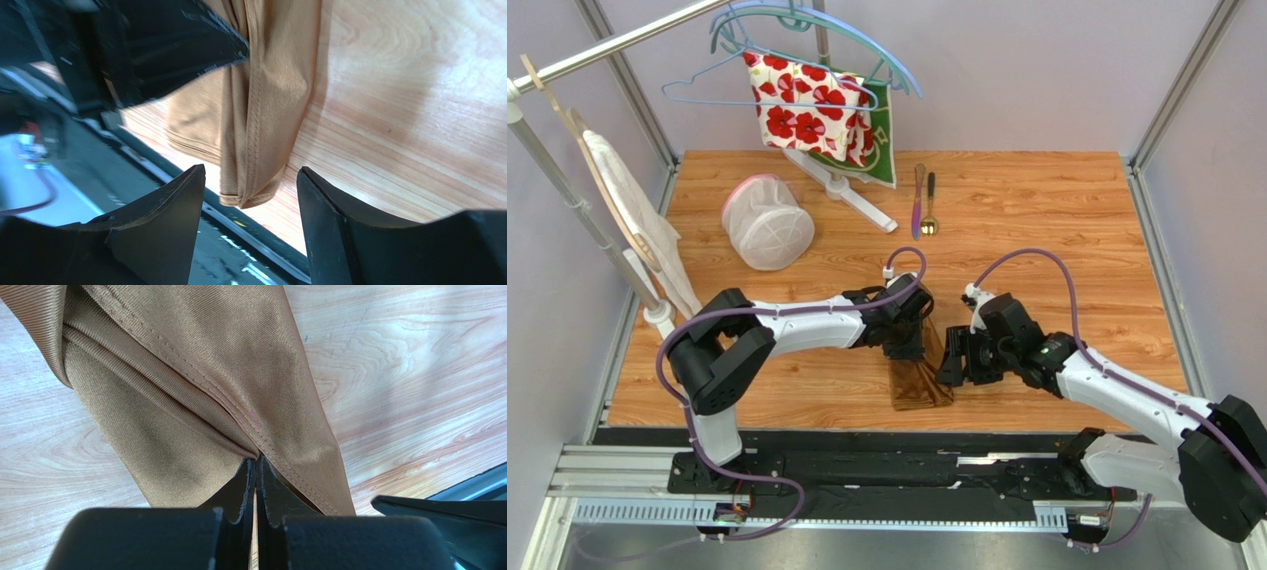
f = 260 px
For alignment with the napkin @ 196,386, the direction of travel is left.
